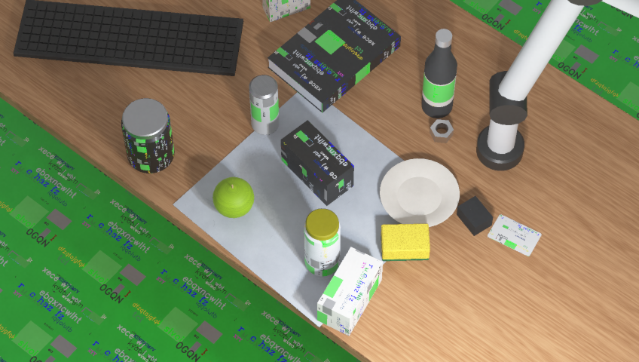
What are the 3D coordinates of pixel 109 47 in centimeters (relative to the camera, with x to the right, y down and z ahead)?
(-40.8, -26.0, 342.7)

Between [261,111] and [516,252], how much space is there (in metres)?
0.537

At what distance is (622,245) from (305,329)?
98.1cm

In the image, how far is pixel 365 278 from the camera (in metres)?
3.107

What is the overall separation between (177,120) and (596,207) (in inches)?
31.75

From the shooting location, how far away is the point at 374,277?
10.238 feet

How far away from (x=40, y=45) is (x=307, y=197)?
24.28 inches

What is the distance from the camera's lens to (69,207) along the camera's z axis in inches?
162.99

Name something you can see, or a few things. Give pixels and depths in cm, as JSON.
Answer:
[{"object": "box", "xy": [350, 291], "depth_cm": 309.4}, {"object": "block", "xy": [475, 216], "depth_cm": 321.8}]

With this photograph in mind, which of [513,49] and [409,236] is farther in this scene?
[513,49]

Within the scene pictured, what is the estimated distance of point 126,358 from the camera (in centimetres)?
394.4

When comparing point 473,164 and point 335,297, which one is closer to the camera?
point 335,297

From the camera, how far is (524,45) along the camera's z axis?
3.024 m

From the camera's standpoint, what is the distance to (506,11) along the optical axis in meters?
4.420

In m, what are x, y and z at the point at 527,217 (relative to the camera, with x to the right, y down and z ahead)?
(0.383, 0.067, 3.253)

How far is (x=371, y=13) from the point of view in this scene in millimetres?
3443

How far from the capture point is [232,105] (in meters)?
3.379
